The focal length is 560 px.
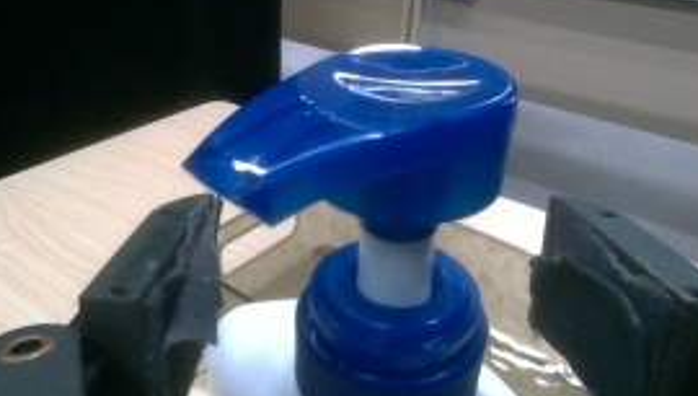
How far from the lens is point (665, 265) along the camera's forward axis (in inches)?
3.02

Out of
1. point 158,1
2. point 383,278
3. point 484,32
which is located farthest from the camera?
point 484,32

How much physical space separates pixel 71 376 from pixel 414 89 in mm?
55

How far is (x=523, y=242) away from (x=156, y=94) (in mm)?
1365

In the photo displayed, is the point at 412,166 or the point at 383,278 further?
the point at 383,278

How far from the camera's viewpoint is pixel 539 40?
158.9 centimetres

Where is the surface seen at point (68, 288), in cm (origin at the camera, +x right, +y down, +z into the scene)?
(-22.2, 7.2, 43.6)

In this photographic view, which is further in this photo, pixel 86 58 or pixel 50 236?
pixel 86 58

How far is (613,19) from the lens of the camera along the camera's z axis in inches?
57.21

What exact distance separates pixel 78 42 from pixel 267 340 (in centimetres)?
149.3

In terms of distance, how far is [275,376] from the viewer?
0.120 m

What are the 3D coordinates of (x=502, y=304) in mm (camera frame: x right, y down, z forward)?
(111, 77, 413)

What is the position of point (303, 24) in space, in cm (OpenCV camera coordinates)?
(-17.0, -64.3, 207.5)

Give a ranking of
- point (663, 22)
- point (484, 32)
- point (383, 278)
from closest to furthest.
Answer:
point (383, 278) → point (663, 22) → point (484, 32)

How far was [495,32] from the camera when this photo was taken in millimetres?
1652

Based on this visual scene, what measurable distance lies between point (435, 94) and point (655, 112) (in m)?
1.637

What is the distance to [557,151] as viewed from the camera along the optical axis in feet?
7.131

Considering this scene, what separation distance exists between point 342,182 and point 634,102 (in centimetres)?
165.2

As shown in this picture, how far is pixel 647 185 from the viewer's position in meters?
1.977

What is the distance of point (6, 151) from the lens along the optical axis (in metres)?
1.344

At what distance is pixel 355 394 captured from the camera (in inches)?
3.81

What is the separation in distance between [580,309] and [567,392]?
320 millimetres

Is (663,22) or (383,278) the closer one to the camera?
(383,278)
